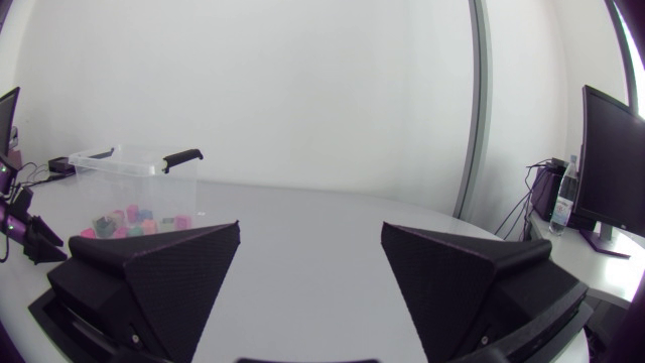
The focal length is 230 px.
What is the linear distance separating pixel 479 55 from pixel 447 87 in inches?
9.91

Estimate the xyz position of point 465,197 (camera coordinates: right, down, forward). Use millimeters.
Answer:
(492, 88, 624)

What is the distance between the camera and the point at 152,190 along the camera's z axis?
282 mm

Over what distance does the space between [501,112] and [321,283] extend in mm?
1150

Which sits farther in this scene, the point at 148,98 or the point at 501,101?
the point at 501,101

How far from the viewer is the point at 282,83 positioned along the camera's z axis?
0.740 meters

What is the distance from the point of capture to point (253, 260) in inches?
14.88

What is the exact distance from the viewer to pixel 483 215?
0.963 meters

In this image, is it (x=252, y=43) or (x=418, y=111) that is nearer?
(x=252, y=43)

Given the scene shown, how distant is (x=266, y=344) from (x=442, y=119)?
0.918 m

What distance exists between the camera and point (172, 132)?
750 mm

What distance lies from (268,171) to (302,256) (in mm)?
450

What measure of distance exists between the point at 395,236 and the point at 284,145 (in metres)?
0.722

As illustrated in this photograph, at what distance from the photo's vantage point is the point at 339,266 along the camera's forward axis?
0.383m

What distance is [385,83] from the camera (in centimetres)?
75.8

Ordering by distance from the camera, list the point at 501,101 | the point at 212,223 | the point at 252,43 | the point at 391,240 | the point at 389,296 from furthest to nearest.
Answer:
1. the point at 501,101
2. the point at 252,43
3. the point at 212,223
4. the point at 389,296
5. the point at 391,240

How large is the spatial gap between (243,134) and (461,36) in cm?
99.8

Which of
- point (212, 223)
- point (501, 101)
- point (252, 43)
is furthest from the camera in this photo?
point (501, 101)

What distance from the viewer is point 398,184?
84.8cm

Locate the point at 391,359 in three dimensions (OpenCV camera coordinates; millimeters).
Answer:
(91, 222, 188)

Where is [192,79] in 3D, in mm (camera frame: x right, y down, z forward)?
(-441, -333, 711)

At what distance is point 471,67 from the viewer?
0.751 meters

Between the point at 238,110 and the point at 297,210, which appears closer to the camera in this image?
the point at 297,210
